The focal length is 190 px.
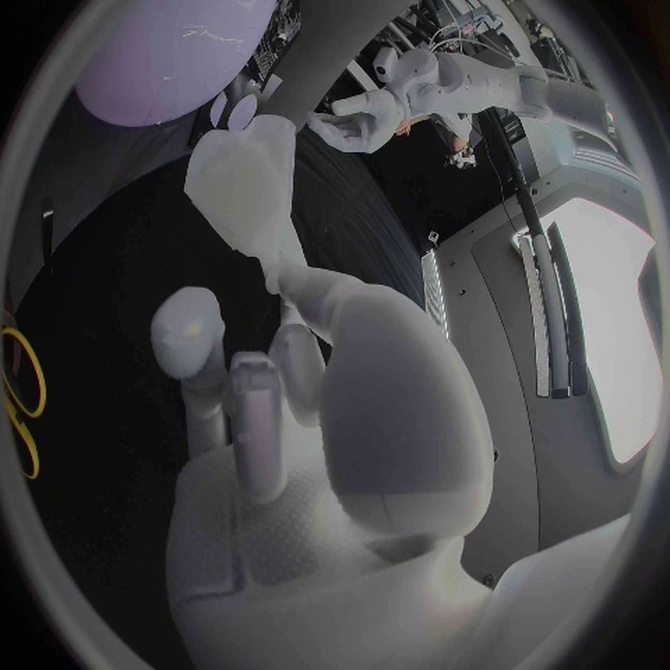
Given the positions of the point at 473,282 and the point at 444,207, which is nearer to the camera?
the point at 473,282

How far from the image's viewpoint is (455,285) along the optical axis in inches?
77.53

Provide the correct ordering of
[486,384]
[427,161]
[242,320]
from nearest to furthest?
[242,320] < [486,384] < [427,161]

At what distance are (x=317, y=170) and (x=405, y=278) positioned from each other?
48.85 inches

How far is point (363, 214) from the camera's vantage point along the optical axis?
157.9 centimetres

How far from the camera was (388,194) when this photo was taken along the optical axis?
2485 millimetres

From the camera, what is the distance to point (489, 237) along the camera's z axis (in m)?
1.870

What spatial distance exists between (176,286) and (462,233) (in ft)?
11.086

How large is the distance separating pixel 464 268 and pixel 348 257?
1.815 metres

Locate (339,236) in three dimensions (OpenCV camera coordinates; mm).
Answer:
(63, -514, 1169)

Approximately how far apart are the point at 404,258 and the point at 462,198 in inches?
58.25

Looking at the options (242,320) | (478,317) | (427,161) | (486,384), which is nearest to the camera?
(242,320)

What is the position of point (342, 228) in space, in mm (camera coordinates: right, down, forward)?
(86, -592, 1228)

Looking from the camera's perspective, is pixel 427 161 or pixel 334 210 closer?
pixel 334 210

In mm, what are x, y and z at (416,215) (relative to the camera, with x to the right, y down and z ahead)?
(1369, -1507, 2568)

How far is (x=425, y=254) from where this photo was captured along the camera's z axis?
2.892m

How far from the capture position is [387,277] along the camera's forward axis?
5.055 feet

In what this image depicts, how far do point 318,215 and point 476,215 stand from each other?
9.184 feet

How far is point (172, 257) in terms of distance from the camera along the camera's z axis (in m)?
0.453

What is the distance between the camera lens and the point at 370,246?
4.838ft

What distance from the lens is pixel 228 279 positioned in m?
0.584

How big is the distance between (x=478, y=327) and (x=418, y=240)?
5.868ft

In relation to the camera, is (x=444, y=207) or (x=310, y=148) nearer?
(x=310, y=148)
